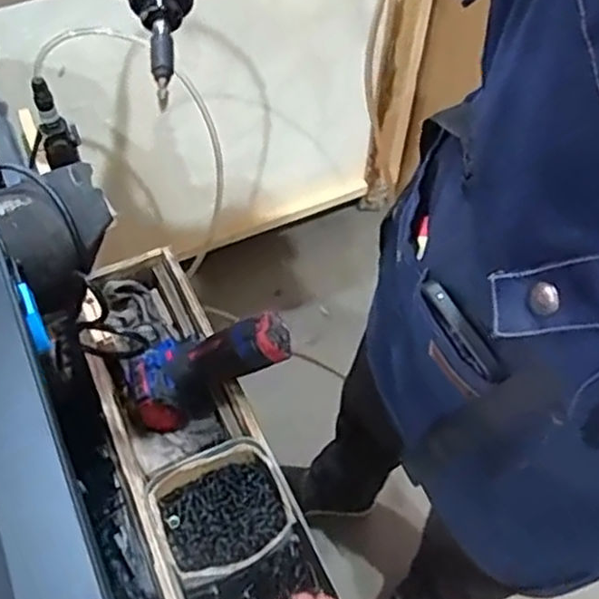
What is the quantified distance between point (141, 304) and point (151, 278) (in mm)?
41

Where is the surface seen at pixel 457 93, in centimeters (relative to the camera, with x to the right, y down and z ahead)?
(29.9, -39.4, 136.5)

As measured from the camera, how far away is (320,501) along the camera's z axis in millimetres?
1223

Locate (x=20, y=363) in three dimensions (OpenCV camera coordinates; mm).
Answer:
(-211, 48, 530)

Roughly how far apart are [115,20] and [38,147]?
0.223 meters

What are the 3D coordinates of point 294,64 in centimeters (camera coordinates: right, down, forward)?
(-0.8, -42.3, 125.9)

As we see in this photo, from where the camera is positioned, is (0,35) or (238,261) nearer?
(0,35)

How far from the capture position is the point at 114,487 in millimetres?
800

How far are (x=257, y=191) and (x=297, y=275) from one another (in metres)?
0.256

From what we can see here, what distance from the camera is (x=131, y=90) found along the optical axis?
1.148m

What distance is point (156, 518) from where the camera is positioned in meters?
0.677

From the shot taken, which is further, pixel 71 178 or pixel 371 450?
pixel 371 450

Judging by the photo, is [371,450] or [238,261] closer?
[371,450]

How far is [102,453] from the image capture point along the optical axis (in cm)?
82.8

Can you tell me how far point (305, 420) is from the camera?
1382mm

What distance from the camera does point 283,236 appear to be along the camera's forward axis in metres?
1.673

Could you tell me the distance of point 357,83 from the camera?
136.8 centimetres

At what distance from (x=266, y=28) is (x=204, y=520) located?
80.9 centimetres

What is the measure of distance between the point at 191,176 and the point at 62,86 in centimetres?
33.8

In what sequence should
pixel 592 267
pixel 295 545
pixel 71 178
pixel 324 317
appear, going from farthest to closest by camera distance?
pixel 324 317
pixel 295 545
pixel 71 178
pixel 592 267

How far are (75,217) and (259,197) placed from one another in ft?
2.763

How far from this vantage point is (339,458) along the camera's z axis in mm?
1223

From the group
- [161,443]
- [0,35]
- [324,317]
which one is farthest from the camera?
[324,317]
